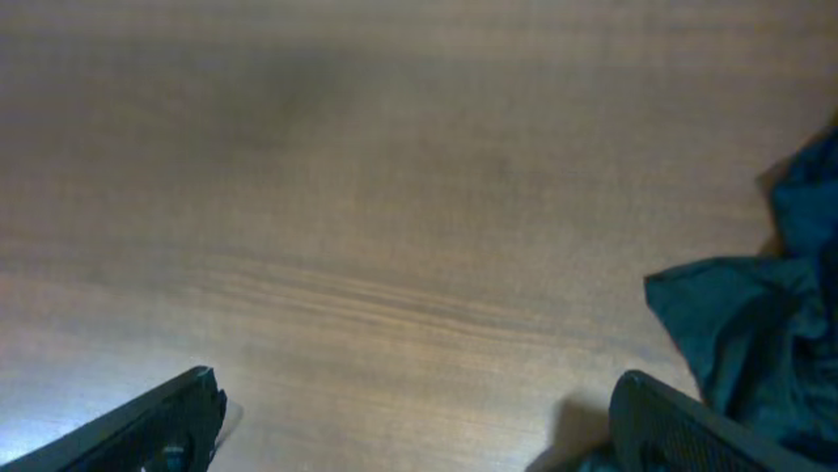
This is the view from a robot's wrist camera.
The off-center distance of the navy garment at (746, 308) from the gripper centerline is 27.1 centimeters right.
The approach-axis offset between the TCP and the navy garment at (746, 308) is 22.0 centimeters.
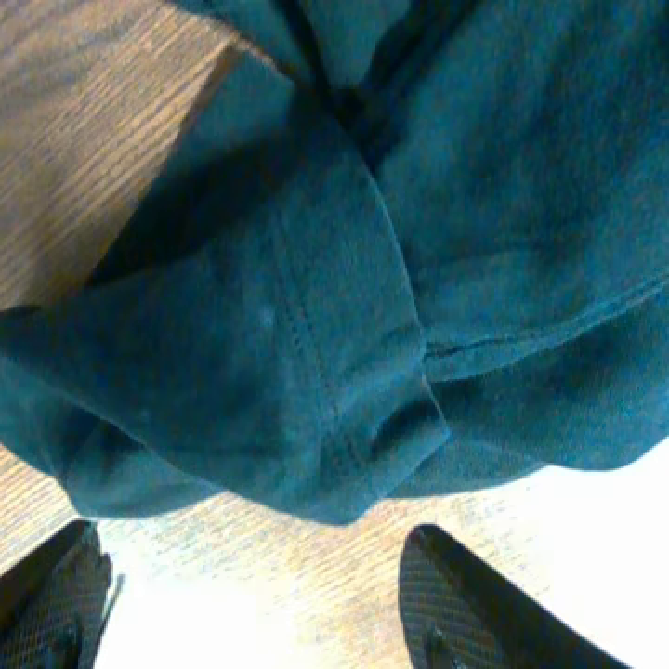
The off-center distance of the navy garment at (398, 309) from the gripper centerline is 3.0 centimeters right.
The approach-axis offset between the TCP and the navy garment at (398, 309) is 4.3 centimeters.
